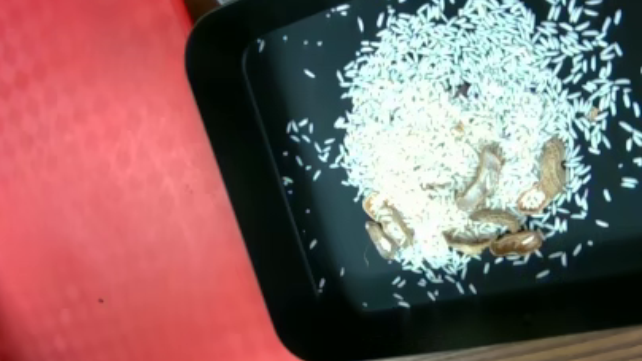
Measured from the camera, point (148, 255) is 34.4 cm away.
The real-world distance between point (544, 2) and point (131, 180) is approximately 25.8 cm.
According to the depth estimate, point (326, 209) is 29.1 cm from the camera.
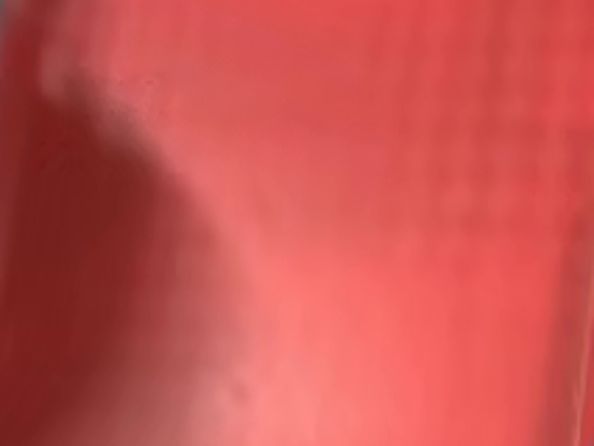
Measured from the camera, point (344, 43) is 38.0 cm away.
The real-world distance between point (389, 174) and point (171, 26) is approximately 13.2 cm.
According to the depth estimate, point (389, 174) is 35.3 cm from the camera.
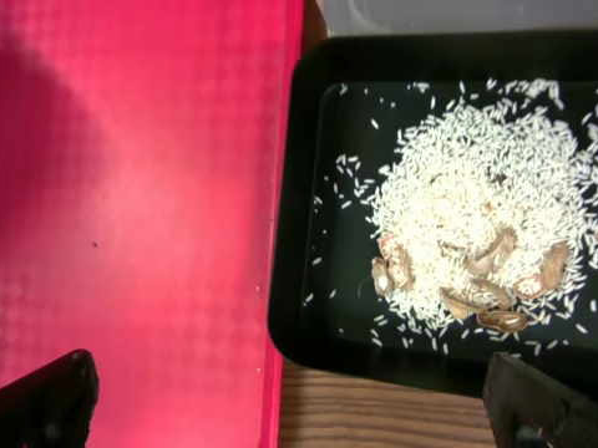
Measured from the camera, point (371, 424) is 25.1 cm away.
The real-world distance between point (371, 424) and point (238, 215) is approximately 15.9 cm.
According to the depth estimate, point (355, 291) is 25.5 cm from the camera.
